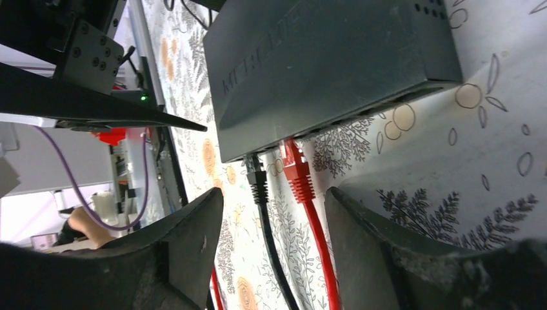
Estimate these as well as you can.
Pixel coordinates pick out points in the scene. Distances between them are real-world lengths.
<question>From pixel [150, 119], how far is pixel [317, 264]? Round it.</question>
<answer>Around 14 cm.</answer>
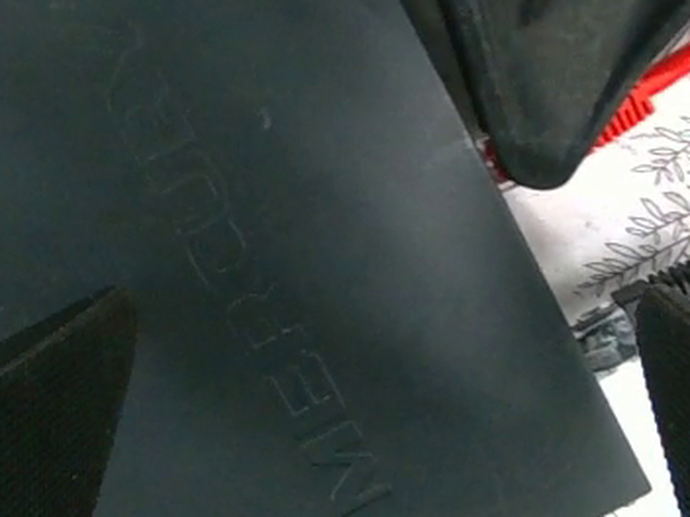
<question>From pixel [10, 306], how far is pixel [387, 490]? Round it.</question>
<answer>Around 8 cm.</answer>
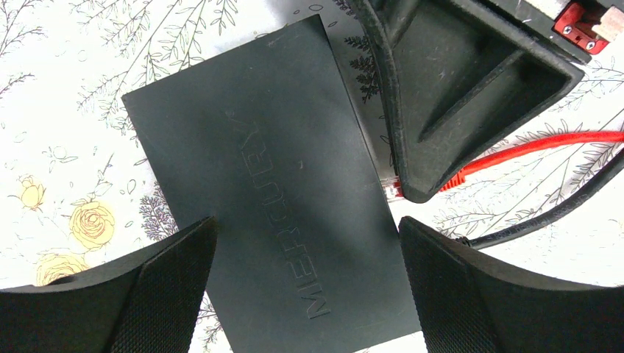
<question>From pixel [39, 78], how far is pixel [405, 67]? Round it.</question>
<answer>Around 19 cm.</answer>
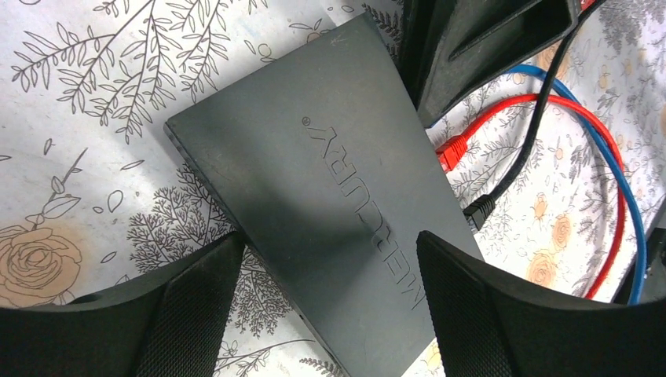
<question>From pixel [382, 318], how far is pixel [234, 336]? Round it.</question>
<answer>Around 7 cm.</answer>
